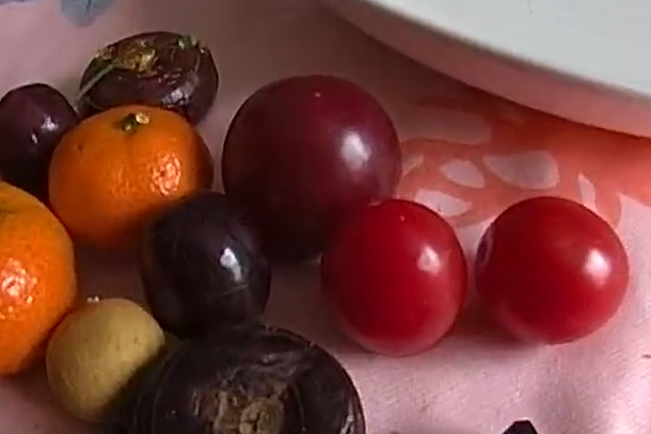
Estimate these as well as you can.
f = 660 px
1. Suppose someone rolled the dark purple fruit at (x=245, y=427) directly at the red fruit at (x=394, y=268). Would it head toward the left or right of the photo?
Right
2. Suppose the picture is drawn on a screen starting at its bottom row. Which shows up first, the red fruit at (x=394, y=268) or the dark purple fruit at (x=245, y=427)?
The dark purple fruit
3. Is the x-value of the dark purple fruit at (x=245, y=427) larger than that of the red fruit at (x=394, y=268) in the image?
No
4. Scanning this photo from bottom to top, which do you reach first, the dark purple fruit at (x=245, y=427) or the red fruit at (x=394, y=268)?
The dark purple fruit
